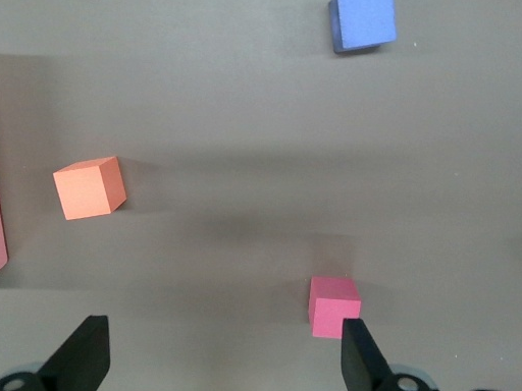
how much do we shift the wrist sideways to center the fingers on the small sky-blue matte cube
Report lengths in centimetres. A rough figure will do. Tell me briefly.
13 centimetres to the right.

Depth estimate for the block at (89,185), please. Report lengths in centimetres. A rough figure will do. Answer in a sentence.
The depth is 48 centimetres.

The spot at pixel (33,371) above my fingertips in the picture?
No.

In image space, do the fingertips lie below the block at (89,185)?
Yes.

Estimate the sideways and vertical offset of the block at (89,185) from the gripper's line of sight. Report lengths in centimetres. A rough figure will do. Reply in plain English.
19 centimetres to the left and 2 centimetres up to line up with the block at (89,185).

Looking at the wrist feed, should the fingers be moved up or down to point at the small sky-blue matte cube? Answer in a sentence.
Camera frame says up.

